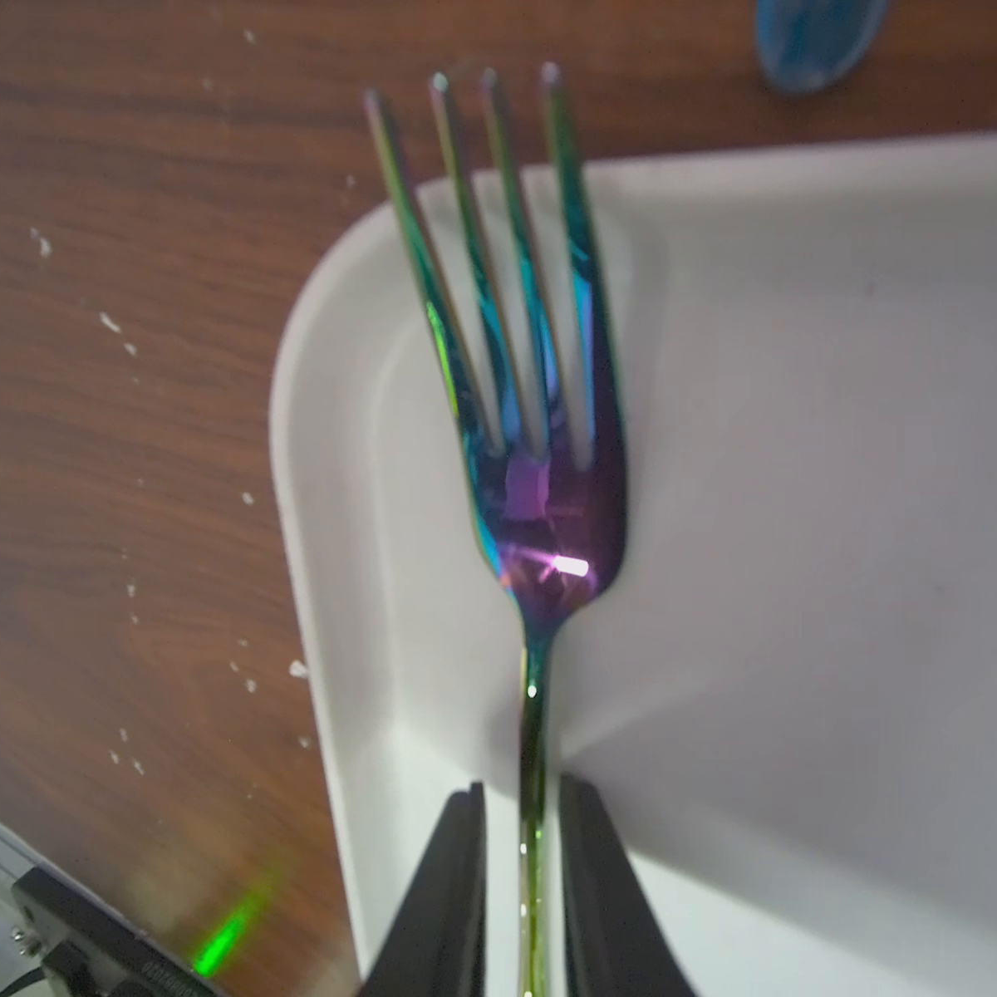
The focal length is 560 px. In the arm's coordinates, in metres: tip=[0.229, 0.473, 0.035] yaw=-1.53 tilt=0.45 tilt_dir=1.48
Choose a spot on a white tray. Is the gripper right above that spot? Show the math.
White tray: pixel (914, 711)
Where the gripper would land: (517, 790)
Error right in the picture ~ 0.050 m
Error up in the picture ~ 0.035 m
Picture right, in the arm's axes = (cos(yaw), sin(yaw)) = (cos(-1.53), sin(-1.53)) = (0.041, -0.999)
Picture up, in the arm's axes = (-sin(yaw), cos(yaw)) = (0.999, 0.041)
Move = error right * picture right + error up * picture up = 0.050 * (0.041, -0.999) + 0.035 * (0.999, 0.041) = (0.037, -0.049) m
New position = tip + move = (0.229, 0.473) + (0.037, -0.049) = (0.266, 0.424) m
Distance to move = sqrt(0.037**2 + (-0.049)**2) = 0.061 m
Lined up (within 0.02 m)? 0.061 >= 0.02, so no
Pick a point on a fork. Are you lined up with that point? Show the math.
Fork: pixel (548, 500)
Where the gripper would land: (517, 790)
Error right in the picture ~ 0.005 m
Error up in the picture ~ 0.055 m
Picture right, in the arm's axes = (cos(yaw), sin(yaw)) = (cos(-1.53), sin(-1.53)) = (0.041, -0.999)
Picture up, in the arm's axes = (-sin(yaw), cos(yaw)) = (0.999, 0.041)
Move = error right * picture right + error up * picture up = 0.005 * (0.041, -0.999) + 0.055 * (0.999, 0.041) = (0.055, -0.003) m
New position = tip + move = (0.229, 0.473) + (0.055, -0.003) = (0.284, 0.470) m
Distance to move = sqrt(0.055**2 + (-0.003)**2) = 0.055 m
Lined up (within 0.02 m)? 0.055 >= 0.02, so no
